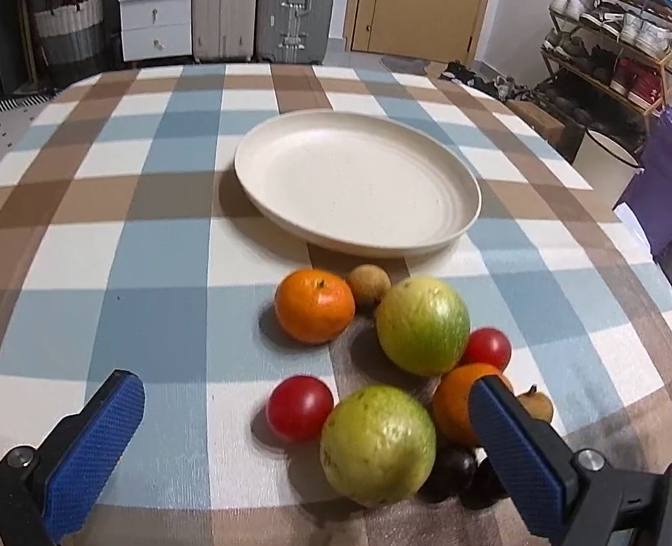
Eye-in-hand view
[INFO] the spot at column 136, row 344 distance from viewpoint: 187 millimeters
[INFO] the spot at column 77, row 389 z distance from camera: 161 millimeters
[INFO] depth difference (the spot at column 368, row 107 farther than the spot at column 201, row 211): 177 millimeters
[INFO] closer to camera (the spot at column 153, row 149 vs the spot at column 485, row 384): the spot at column 485, row 384
[INFO] measured depth of the spot at column 232, row 474: 153 millimeters
